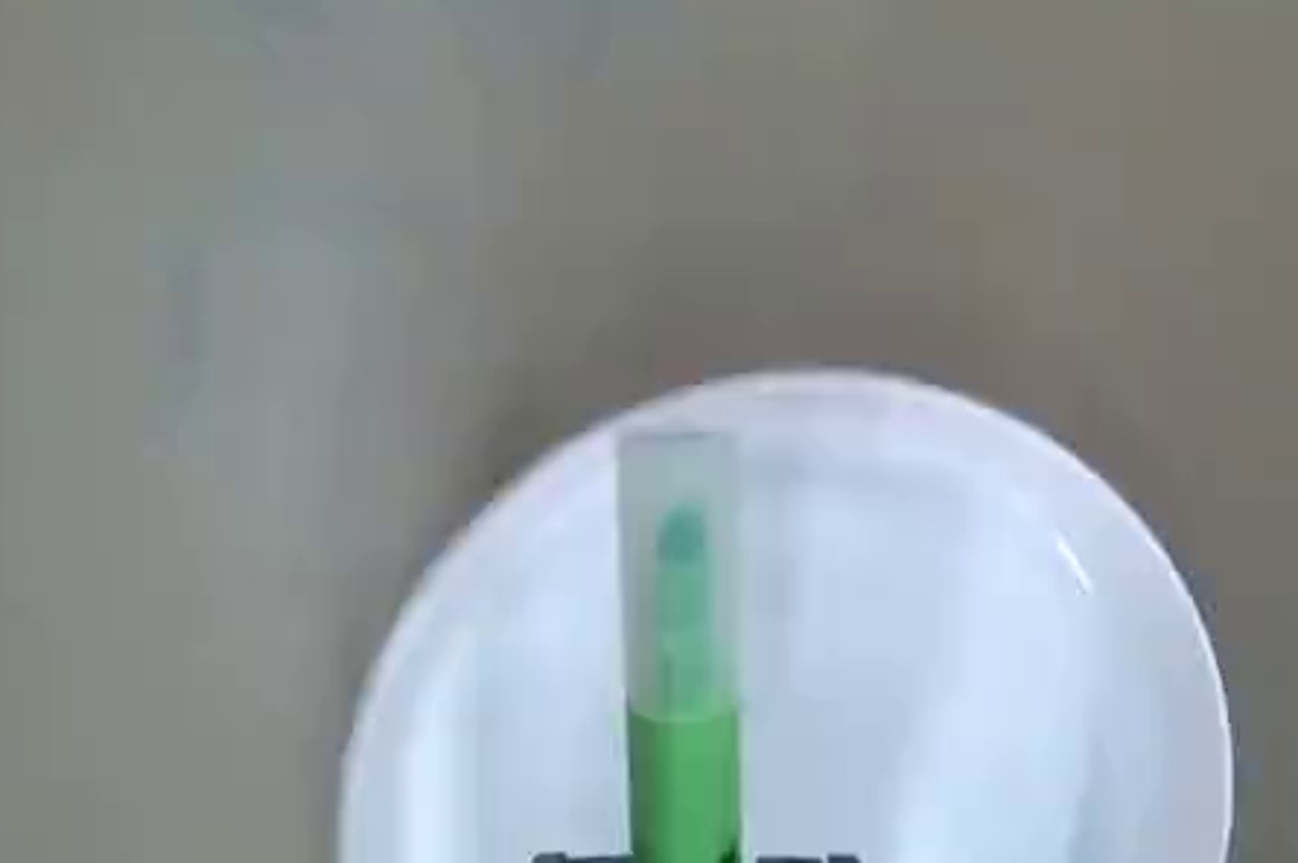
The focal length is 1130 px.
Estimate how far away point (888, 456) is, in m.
0.23
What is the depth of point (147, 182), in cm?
20.9
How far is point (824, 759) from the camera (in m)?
0.24
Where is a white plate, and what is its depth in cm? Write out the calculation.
Pixel: (987, 715)
Edges: (376, 667), (1229, 755)
Span in pixels = sqrt((1229 - 376)^2 + (755 - 667)^2) = 858 px
True span ≈ 17.8 cm
Depth = focal length * true span / span in pixels = 1130 * 17.8 / 858 = 23.4 cm
